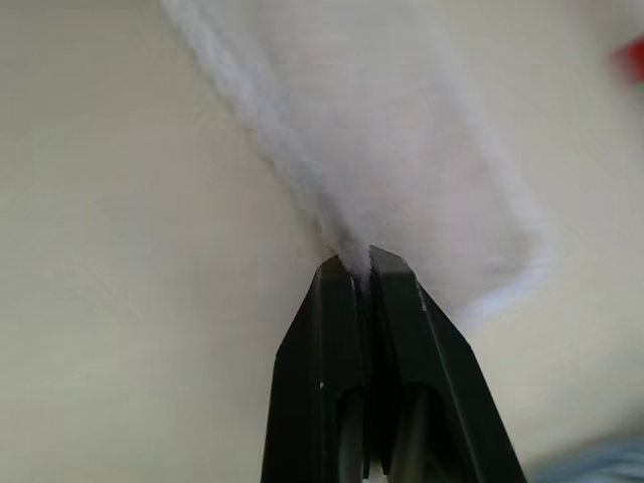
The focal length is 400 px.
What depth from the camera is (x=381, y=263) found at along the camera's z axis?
7.6cm

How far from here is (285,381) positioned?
0.194 ft

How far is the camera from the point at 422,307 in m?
0.067

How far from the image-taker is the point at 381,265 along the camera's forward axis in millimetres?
76

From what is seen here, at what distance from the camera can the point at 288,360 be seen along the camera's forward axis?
0.062m

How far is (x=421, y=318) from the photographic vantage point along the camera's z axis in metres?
0.065
